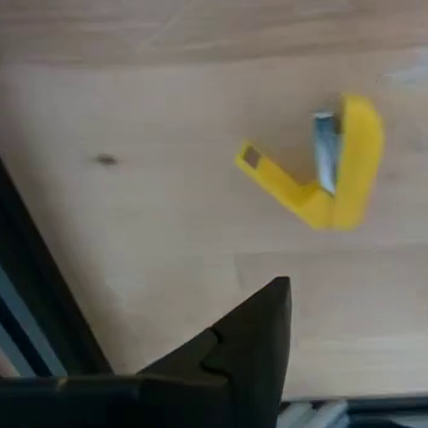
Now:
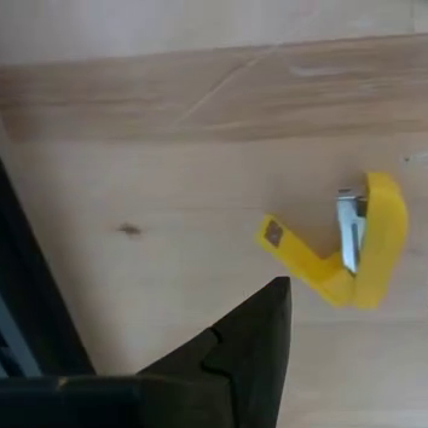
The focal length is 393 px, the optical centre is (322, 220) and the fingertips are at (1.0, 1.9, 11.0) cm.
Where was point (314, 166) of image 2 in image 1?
[289, 87]
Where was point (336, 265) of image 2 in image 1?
[314, 188]
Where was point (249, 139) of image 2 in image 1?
[223, 60]
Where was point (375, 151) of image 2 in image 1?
[349, 71]
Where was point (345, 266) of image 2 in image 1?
[322, 188]
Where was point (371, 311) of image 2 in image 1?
[351, 232]
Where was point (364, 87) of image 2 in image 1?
[337, 3]
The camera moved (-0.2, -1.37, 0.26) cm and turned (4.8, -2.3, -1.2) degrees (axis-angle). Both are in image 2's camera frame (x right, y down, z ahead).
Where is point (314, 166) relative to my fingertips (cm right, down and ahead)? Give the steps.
In image 1: (289, 87)
Lens distortion: small
Without the rotation = (289, 87) rotated by (-4.8, 2.3, 1.2) degrees = (308, 123)
Parallax in y = 123 - 166 = -43 px
Pixels from centre = 123 - 220 = -97 px
Depth = (focal length * move down - pixels from centre * move ahead) / parallax = (393 * (-1.37) - (-97) * 0.26) / (-43) = (-538.41 - (-25.22)) / (-43) = -513.19 / (-43) = 11.9 cm
Right of the camera = (x - centre x) * depth / focal length = (314 - 322) * 11.9 / 393 = -0.2 cm
Down from the camera = (y - centre y) * depth / focal length = (166 - 220) * 11.9 / 393 = -1.6 cm
From the fingertips = (right, down, depth) - fingertips = (-0.2, -1.6, 11.9) - (1.0, 1.9, 11.0) = (-1.2, -3.5, 0.9) cm
Between the fingers? no
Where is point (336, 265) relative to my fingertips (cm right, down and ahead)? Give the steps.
In image 1: (314, 188)
Lens distortion: small
Without the rotation = (314, 188) rotated by (-4.8, 2.3, 1.2) degrees = (330, 221)
Parallax in y = 221 - 265 = -44 px
Pixels from centre = 221 - 220 = 1 px
Depth = (focal length * move down - pixels from centre * move ahead) / parallax = (393 * (-1.37) - 1 * 0.26) / (-44) = (-538.41 - 0.26) / (-44) = -538.67 / (-44) = 12.2 cm
Right of the camera = (x - centre x) * depth / focal length = (336 - 322) * 12.2 / 393 = 0.4 cm
Down from the camera = (y - centre y) * depth / focal length = (265 - 220) * 12.2 / 393 = 1.4 cm
From the fingertips = (right, down, depth) - fingertips = (0.4, 1.4, 12.2) - (1.0, 1.9, 11.0) = (-0.6, -0.5, 1.2) cm
Between the fingers? maybe
